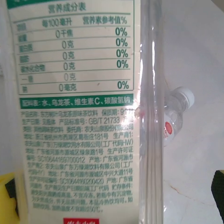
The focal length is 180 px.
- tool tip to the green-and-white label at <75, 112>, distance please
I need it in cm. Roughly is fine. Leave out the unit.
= 5
